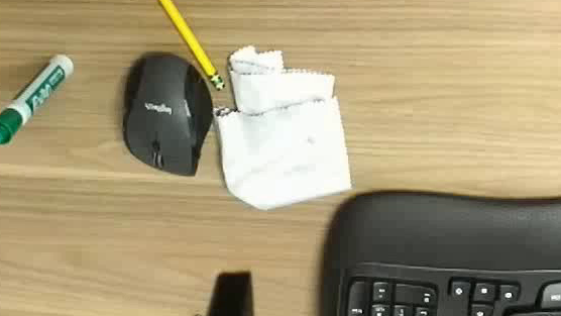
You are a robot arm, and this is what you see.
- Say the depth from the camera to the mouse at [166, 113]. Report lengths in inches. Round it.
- 22 in
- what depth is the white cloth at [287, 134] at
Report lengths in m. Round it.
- 0.59 m
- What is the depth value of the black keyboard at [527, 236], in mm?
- 577 mm
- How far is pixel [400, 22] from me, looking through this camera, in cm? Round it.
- 54 cm
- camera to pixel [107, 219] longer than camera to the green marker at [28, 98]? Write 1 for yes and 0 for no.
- 1
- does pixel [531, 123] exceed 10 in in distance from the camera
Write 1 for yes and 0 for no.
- 1
